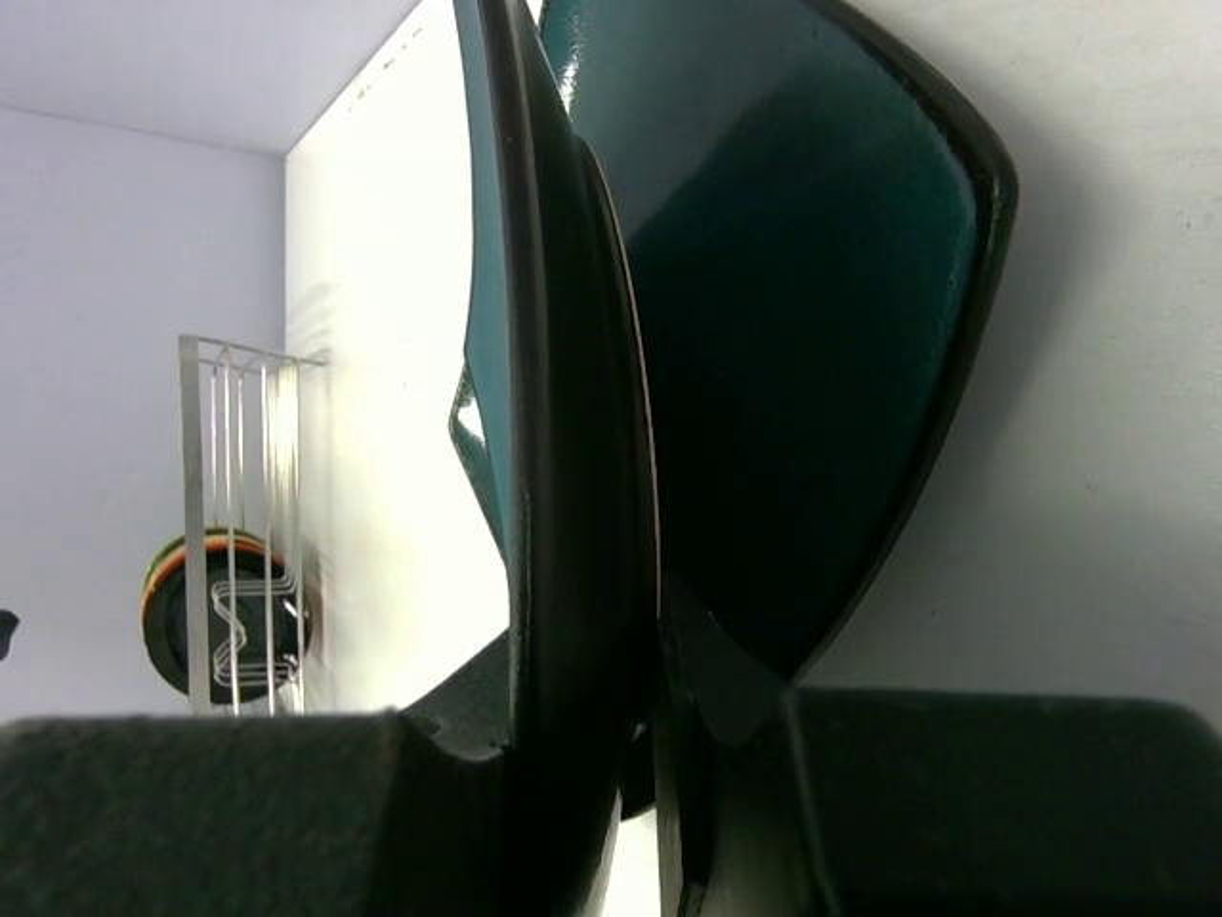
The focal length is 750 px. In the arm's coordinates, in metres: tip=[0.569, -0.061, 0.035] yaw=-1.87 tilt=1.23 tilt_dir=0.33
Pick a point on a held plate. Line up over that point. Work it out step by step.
Held plate: at (573, 383)
Where the gripper would land: (715, 572)
Offset right in the picture: about 0.048 m (measured in the arm's xy plane; from this camera angle, the point appears left of the landing spot)
Offset up in the picture: about 0.032 m
Picture right, in the arm's axes = (cos(yaw), sin(yaw)) = (cos(-1.87), sin(-1.87)) = (-0.295, -0.956)
Picture up, in the arm's axes = (-sin(yaw), cos(yaw)) = (0.956, -0.295)
Move = offset right * picture right + offset up * picture up = 0.048 * (-0.295, -0.956) + 0.032 * (0.956, -0.295) = (0.016, -0.055) m
New position = tip + move = (0.569, -0.061) + (0.016, -0.055) = (0.585, -0.116) m
Distance to move = sqrt(0.016^2 + (-0.055)^2) = 0.057 m
Lined up to begin with (within 0.02 m)? 0.057 >= 0.02, so no
